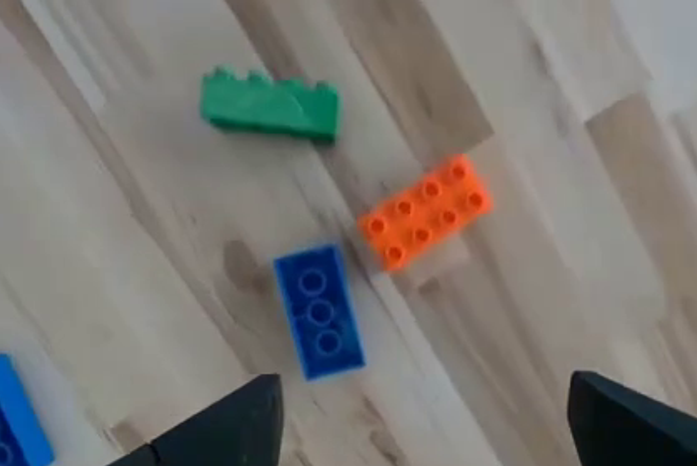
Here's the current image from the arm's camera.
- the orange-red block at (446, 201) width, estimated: 3.1 centimeters
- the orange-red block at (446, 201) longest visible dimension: 6.5 centimeters
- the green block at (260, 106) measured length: 6.4 centimeters
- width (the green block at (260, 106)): 2.3 centimeters
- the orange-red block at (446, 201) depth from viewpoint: 27.6 centimeters
